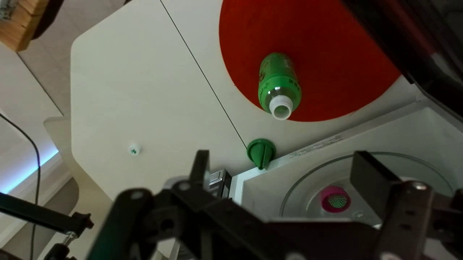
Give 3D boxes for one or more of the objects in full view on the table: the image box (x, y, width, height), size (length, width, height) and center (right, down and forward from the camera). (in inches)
green plastic knob: [247, 139, 29, 31]; [2.7, 1.7, 2.6]; [2.7, 2.2, 24.1] in

